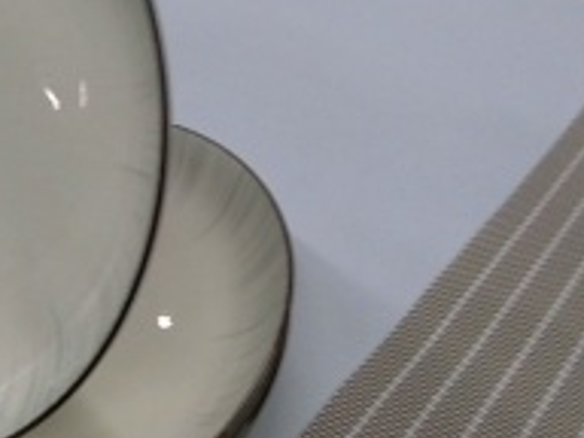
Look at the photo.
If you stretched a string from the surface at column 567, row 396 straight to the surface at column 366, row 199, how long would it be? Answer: about 107 mm
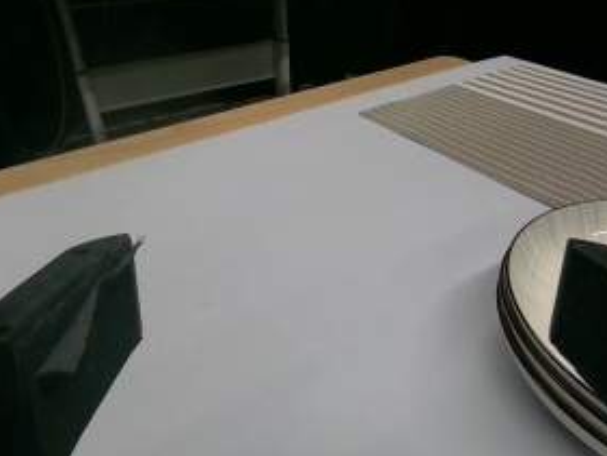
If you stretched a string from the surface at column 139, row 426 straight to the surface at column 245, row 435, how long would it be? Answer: about 50 mm
